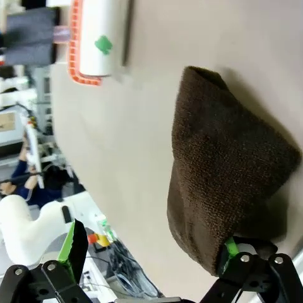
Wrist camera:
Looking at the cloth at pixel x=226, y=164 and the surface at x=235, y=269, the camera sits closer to the surface at x=235, y=269.
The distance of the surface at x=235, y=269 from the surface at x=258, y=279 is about 1.3 cm.
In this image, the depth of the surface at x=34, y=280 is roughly 8.4 cm.
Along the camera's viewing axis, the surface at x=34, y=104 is 180.1 cm out.
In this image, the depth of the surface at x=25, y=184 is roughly 226.6 cm.
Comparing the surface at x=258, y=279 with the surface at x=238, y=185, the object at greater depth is the surface at x=238, y=185.
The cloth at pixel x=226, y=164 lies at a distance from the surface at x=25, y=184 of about 260.0 cm.
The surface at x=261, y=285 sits 8.1 cm from the camera.
